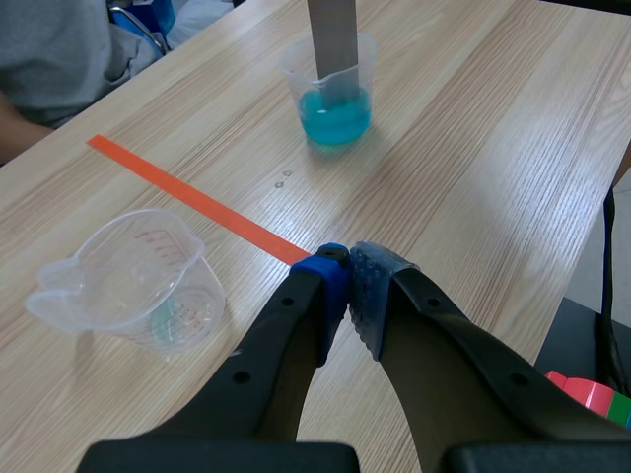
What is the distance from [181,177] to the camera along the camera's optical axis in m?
0.426

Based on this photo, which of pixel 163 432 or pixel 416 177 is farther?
pixel 416 177

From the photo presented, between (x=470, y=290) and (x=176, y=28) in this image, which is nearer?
(x=470, y=290)

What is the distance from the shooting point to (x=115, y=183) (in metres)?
0.432

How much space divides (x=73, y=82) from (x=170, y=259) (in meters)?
0.584

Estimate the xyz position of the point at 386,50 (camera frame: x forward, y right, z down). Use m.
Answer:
(0.521, 0.093, -0.263)

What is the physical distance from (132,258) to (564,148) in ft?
1.375

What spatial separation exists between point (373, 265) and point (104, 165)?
45.7cm

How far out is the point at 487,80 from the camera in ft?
1.517

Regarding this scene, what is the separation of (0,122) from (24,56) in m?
0.138

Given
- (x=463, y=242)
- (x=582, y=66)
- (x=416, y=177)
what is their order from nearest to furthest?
(x=463, y=242), (x=416, y=177), (x=582, y=66)

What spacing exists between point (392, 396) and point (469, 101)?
34.6 centimetres

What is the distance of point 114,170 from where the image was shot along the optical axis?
0.444 meters

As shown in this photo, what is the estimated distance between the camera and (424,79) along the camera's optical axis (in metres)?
0.477

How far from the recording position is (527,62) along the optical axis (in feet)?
1.553

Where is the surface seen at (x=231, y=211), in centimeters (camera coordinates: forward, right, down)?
(39.0, -8.8, -3.3)

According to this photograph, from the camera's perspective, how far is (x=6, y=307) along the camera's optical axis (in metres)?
0.354

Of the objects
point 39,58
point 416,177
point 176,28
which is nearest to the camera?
point 416,177

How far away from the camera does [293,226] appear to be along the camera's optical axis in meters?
0.371

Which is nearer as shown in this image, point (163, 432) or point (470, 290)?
point (163, 432)

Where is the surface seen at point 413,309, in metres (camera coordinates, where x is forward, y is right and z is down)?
(0.077, 0.019, 0.013)

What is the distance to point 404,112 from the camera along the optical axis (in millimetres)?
445

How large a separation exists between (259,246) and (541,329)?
0.242 m
